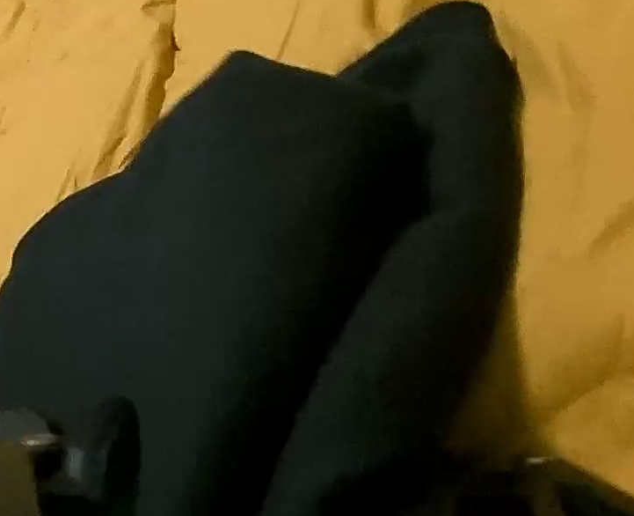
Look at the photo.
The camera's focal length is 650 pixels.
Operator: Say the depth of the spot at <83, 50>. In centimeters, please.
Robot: Approx. 49.9 centimeters.
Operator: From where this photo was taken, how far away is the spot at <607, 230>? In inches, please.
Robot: Approx. 4.7 inches.
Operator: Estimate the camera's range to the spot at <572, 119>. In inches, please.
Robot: Approx. 5.4 inches.
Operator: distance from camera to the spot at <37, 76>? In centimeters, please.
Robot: Approx. 59.2 centimeters.
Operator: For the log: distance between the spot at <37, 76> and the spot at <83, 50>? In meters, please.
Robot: Approx. 0.124 meters.
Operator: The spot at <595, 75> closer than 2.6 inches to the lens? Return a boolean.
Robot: False
